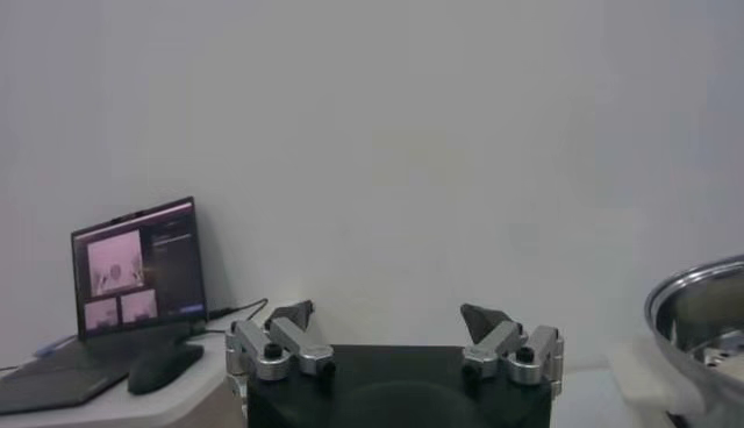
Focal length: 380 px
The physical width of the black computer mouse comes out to 5.0 cm.
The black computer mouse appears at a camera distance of 50.4 cm.
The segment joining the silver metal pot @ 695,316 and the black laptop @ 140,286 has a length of 92.4 cm.
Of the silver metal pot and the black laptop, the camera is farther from the black laptop.
